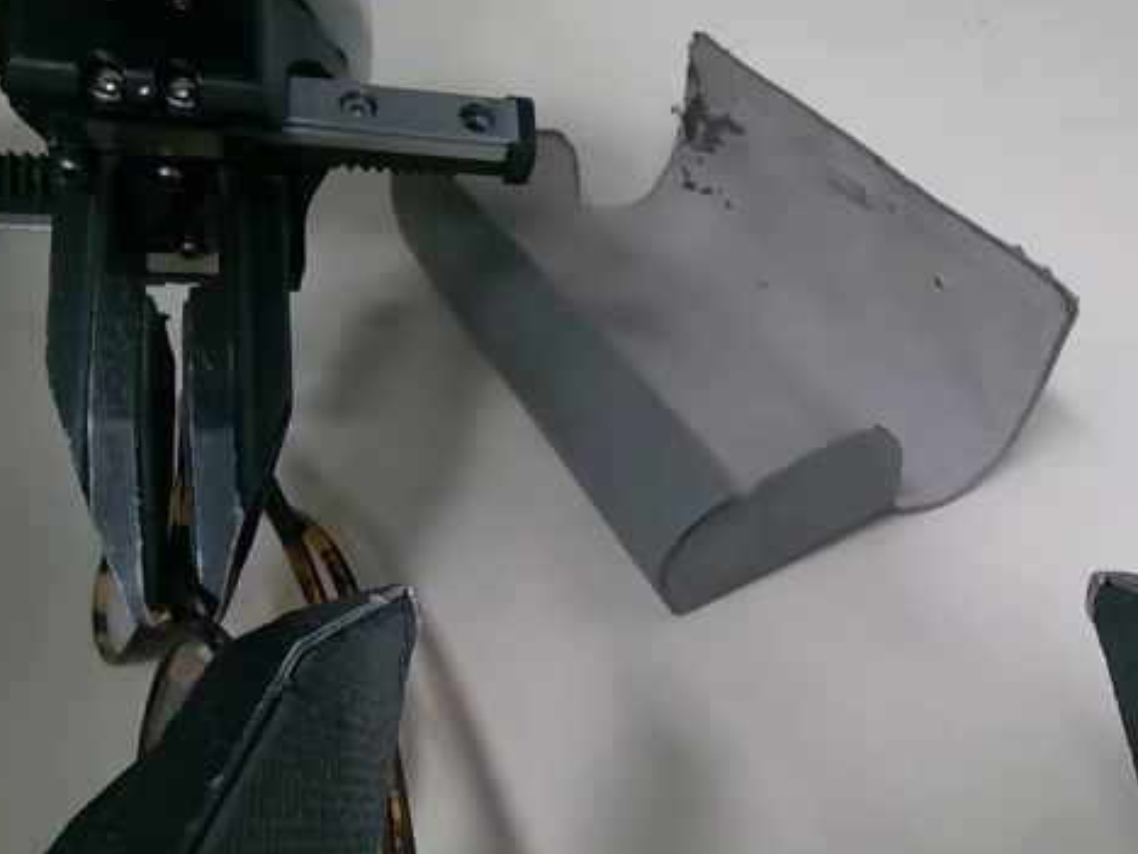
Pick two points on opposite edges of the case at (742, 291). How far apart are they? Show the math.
Actual span ≈ 10.2 cm
Edge pixels: (545, 436), (902, 175)
Span in the image = sqrt((902 - 545)^2 + (436 - 175)^2) = 442 px
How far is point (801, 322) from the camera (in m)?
0.263
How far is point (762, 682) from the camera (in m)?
0.188
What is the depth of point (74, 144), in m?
0.150
